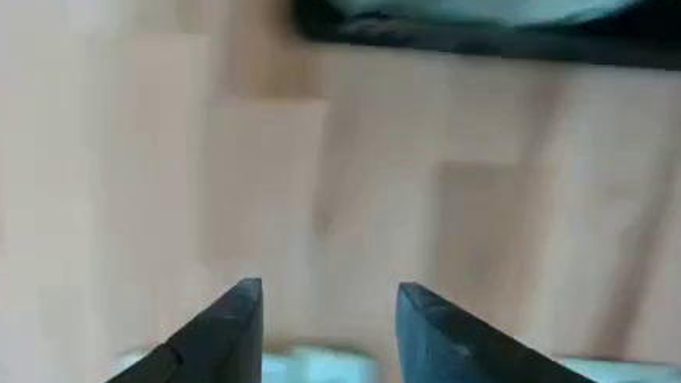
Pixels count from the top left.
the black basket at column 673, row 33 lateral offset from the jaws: right by 11 centimeters
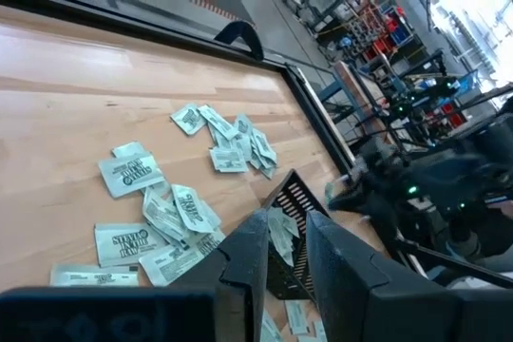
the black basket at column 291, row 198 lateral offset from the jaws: right by 3 centimeters
